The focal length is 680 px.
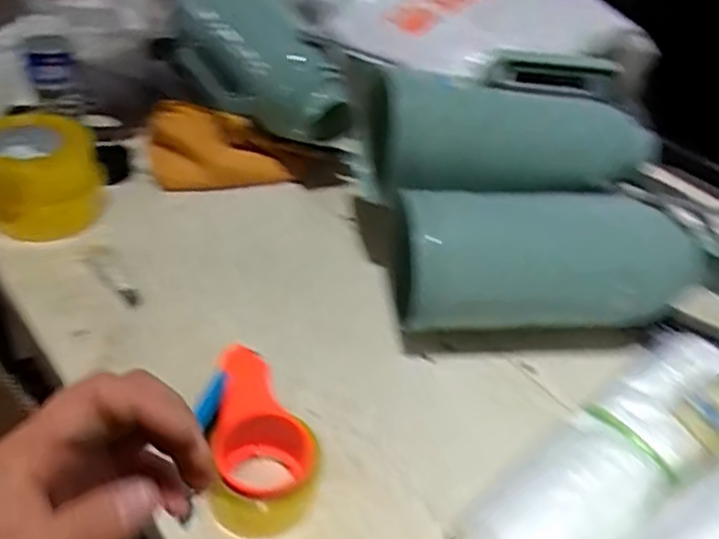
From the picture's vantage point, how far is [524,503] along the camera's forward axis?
0.59 m

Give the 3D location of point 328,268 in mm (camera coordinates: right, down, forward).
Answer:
(-37, -2, 830)

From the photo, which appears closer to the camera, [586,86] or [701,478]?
[701,478]

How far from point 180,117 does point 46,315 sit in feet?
1.01

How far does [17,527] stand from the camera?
0.836 ft

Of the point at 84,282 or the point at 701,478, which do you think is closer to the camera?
the point at 701,478

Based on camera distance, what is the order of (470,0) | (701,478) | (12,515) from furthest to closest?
(470,0) > (701,478) > (12,515)

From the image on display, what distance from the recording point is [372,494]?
1.985 feet

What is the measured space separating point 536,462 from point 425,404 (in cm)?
11.7

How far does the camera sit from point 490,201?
739 millimetres

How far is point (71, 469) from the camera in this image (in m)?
0.27

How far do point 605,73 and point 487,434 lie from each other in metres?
0.48

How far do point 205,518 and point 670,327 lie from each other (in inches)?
21.43

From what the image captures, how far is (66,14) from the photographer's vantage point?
3.320ft

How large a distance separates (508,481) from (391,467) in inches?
4.16

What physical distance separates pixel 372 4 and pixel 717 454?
0.80 m

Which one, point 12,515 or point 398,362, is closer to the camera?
point 12,515

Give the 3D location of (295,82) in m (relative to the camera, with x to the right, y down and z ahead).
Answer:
(-0.086, -0.252, 0.913)

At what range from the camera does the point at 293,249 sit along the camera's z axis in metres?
0.86

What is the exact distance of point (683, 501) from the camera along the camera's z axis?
1.903 feet

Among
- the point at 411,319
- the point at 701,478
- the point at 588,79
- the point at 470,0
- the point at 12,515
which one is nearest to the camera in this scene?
the point at 12,515

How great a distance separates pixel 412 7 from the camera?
0.96 metres

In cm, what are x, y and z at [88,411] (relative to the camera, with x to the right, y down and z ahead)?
(-10.6, 5.6, 26.7)
